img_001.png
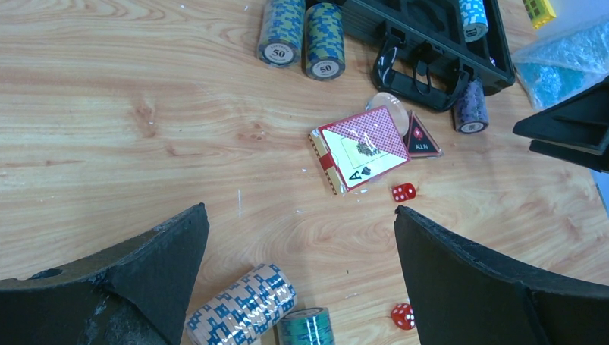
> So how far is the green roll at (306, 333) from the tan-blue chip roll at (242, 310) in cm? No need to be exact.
5cm.
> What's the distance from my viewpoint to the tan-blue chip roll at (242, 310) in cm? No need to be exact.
21cm.
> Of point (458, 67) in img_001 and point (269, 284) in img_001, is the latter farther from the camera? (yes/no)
No.
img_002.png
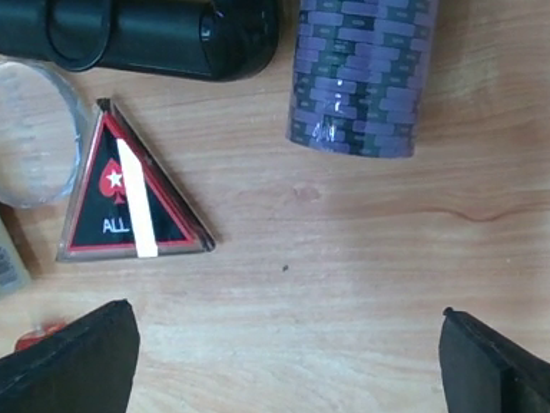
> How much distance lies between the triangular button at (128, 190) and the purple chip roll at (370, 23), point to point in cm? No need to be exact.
12cm.
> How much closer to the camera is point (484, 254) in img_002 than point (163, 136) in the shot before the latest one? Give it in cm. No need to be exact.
5cm.
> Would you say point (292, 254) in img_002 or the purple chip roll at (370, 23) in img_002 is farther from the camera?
Point (292, 254) in img_002.
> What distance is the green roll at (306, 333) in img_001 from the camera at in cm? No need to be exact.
23cm.
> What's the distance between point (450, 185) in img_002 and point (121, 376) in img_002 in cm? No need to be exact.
12cm.
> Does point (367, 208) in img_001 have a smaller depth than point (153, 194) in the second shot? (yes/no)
No.
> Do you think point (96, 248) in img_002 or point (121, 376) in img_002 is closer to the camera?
Point (121, 376) in img_002.
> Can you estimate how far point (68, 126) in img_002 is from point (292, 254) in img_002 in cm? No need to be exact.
10cm.
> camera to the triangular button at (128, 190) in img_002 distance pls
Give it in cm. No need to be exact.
24cm.
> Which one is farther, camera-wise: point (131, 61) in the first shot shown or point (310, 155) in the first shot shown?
Point (310, 155) in the first shot shown.
